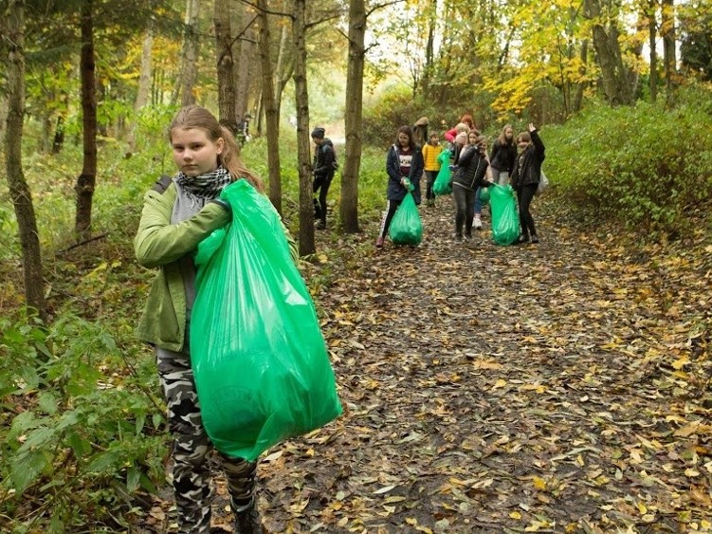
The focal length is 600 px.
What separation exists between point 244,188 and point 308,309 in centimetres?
59

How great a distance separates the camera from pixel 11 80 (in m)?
4.28

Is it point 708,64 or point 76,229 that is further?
point 708,64

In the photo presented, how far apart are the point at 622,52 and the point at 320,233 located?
48.1ft

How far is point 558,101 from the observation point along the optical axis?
22.7 m

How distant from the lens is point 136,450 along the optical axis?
3249 mm

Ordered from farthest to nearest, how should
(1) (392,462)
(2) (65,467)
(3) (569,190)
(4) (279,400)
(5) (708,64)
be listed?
1. (5) (708,64)
2. (3) (569,190)
3. (1) (392,462)
4. (2) (65,467)
5. (4) (279,400)

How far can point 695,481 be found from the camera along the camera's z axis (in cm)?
352

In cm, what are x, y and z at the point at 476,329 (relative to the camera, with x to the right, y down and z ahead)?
(126, 65, 624)

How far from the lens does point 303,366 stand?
2.25m

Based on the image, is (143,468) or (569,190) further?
(569,190)

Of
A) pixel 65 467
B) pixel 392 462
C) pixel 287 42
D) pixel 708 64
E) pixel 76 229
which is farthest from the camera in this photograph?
pixel 287 42

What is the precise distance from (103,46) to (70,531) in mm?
7893

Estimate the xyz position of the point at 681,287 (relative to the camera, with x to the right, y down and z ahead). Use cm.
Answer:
(370, 24, 675)

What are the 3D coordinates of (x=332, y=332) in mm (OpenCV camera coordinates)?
(-241, 670, 6169)

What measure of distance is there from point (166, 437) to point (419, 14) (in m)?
18.6

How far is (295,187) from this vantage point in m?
12.3

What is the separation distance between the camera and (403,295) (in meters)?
7.41

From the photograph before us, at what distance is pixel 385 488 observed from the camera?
3586 millimetres

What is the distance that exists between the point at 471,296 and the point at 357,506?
4.27 meters

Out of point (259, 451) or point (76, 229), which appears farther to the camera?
point (76, 229)

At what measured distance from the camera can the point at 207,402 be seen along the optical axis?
2.27 metres

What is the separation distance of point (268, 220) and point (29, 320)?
3714 mm
